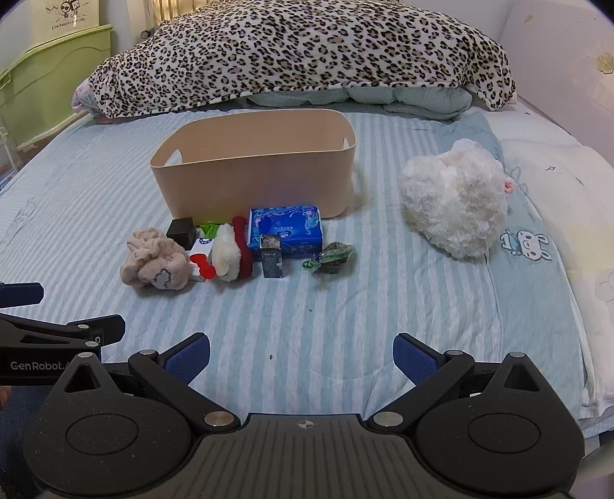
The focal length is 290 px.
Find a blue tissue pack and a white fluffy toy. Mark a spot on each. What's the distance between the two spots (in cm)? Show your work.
Blue tissue pack: at (297, 224), depth ~ 37.0 cm
White fluffy toy: at (455, 193), depth ~ 33.4 cm
Gap across the image ~ 21.3 cm
Depth gap = 37.0 - 33.4 = 3.6 cm
Total distance = sqrt(gap across the image**2 + depth gap**2) = sqrt(21.3**2 + 3.6**2) = 21.6 cm
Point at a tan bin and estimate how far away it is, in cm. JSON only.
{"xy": [271, 158], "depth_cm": 33.5}
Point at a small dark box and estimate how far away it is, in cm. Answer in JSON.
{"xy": [182, 231], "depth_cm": 37.5}
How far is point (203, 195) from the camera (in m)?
0.37
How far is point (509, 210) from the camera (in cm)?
43.7
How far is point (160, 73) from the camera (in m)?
0.70
